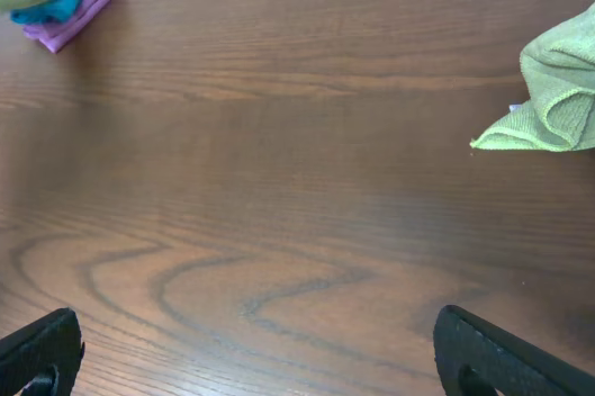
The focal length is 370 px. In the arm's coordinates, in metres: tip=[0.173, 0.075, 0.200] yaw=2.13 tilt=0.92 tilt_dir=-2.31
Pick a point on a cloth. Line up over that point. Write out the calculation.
Cloth: at (564, 122)
Where the gripper would land: (345, 361)
Offset right in the picture ~ 0.180 m
Offset up in the picture ~ 0.162 m
Picture right, in the arm's axes = (cos(yaw), sin(yaw)) = (cos(2.13), sin(2.13)) = (-0.531, 0.848)
Picture up, in the arm's axes = (-sin(yaw), cos(yaw)) = (-0.848, -0.531)
Move = offset right * picture right + offset up * picture up = 0.180 * (-0.531, 0.848) + 0.162 * (-0.848, -0.531) = (-0.233, 0.067) m
Target = tip + move = (0.173, 0.075) + (-0.233, 0.067) = (-0.060, 0.142) m
Distance to move = sqrt((-0.233)**2 + 0.067**2) = 0.242 m
Lined up before the move (within 0.02 m)? 0.242 >= 0.02, so no
